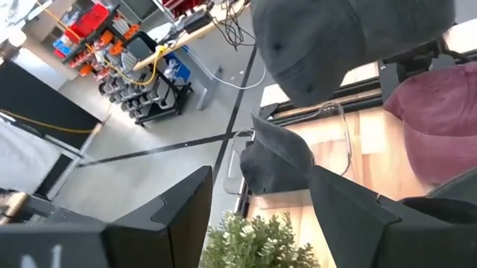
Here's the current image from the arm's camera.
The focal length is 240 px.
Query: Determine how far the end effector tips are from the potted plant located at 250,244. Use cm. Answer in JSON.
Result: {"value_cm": 22.1}
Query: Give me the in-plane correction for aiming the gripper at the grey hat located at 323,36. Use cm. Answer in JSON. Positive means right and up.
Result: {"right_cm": 8.1, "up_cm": 6.8}
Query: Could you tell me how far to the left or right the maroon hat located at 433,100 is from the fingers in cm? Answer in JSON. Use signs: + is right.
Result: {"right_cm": 31.8}
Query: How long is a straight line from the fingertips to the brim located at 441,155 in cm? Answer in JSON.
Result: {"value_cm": 39.7}
